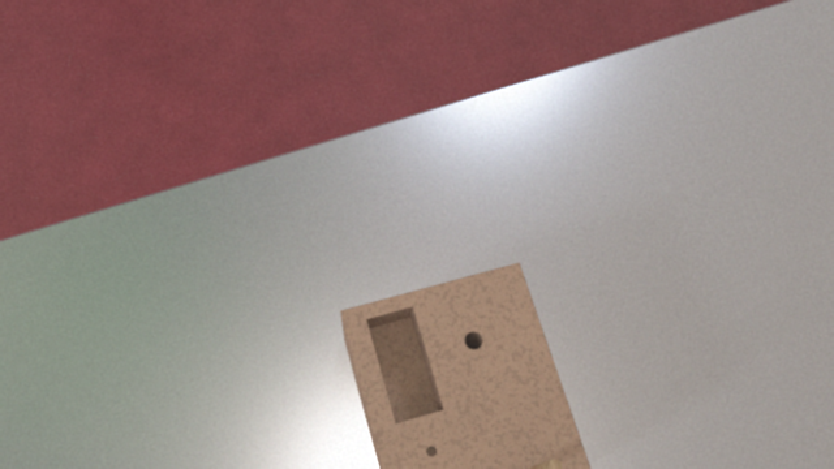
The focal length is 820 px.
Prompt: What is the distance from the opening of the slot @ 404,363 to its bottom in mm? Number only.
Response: 19

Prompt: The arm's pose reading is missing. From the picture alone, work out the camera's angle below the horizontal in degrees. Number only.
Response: 70

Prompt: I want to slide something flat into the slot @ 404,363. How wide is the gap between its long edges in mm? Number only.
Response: 20

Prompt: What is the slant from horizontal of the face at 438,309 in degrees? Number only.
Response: 0

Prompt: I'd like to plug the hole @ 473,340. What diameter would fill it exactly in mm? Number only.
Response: 8

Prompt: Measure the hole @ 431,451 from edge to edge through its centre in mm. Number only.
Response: 4

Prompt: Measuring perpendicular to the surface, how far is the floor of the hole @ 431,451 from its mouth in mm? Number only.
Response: 6

